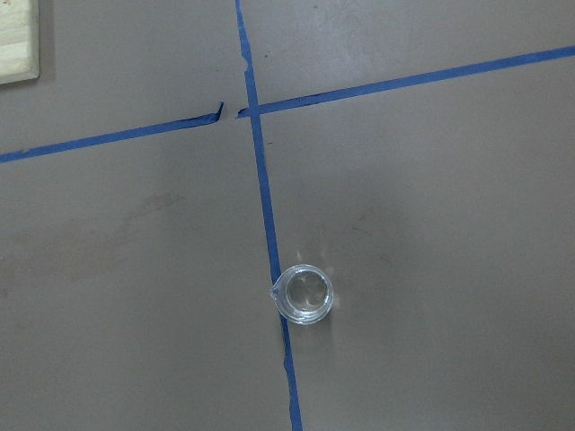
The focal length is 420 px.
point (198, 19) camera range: 0.456 metres
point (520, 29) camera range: 0.414 metres
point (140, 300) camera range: 0.423 metres
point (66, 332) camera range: 0.427 metres
